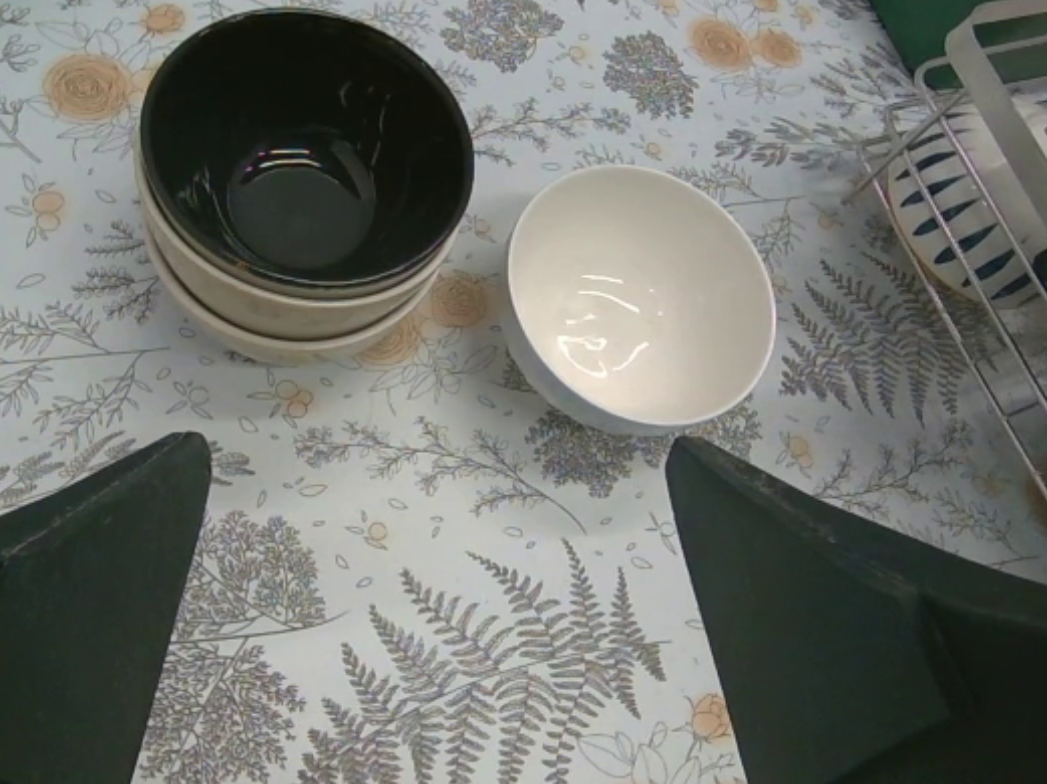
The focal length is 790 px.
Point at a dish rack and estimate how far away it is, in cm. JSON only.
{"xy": [1043, 350], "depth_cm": 43.6}
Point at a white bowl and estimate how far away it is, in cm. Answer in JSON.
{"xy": [642, 326], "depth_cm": 36.1}
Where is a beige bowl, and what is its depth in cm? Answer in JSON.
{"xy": [266, 312], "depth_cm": 26.1}
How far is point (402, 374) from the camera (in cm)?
35.4
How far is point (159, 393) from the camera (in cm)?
32.8
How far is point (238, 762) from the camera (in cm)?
28.6
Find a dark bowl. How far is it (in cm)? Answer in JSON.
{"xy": [306, 149], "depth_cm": 30.9}
